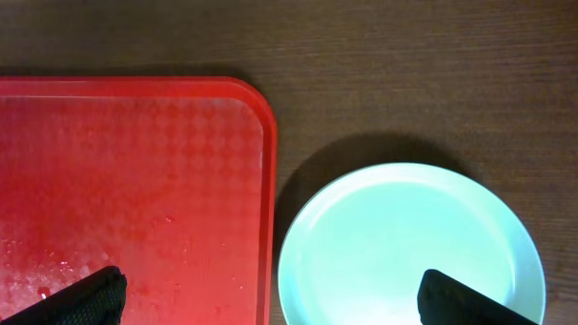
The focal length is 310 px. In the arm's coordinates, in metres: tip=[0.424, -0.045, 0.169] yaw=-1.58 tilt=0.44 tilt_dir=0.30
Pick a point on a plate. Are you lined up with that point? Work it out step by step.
Plate: pixel (402, 219)
Going straight down, the gripper lands at: (298, 213)
Gap right in the picture ≈ 0.083 m
Gap up in the picture ≈ -0.006 m
Picture right, in the arm's axes = (cos(yaw), sin(yaw)) = (cos(-1.58), sin(-1.58)) = (-0.009, -1.000)
Picture up, in the arm's axes = (-sin(yaw), cos(yaw)) = (1.000, -0.009)
Move = gap right * picture right + gap up * picture up = 0.083 * (-0.009, -1.000) + (-0.006) * (1.000, -0.009) = (-0.007, -0.083) m
New position = tip + move = (0.424, -0.045) + (-0.007, -0.083) = (0.417, -0.128) m
Distance to move = sqrt((-0.007)^2 + (-0.083)^2) = 0.083 m
Lined up (within 0.02 m)? 0.083 >= 0.02, so no
